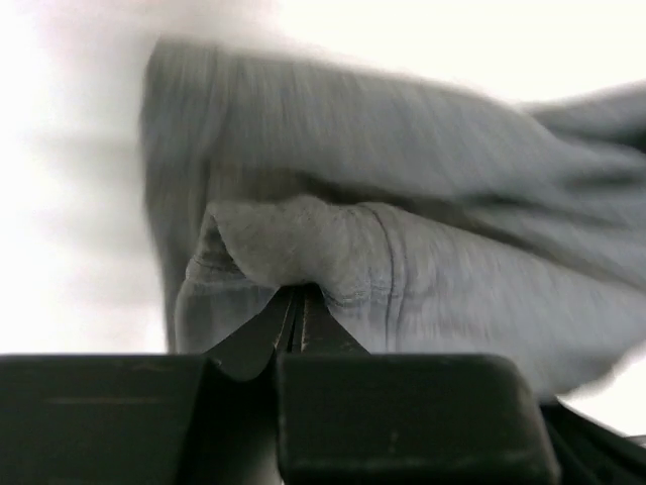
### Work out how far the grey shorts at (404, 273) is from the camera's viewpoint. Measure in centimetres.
14.8 centimetres

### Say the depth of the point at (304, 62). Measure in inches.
4.5 inches

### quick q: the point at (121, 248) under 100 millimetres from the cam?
no

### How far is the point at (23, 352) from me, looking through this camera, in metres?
0.193 metres

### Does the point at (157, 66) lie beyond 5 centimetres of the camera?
yes

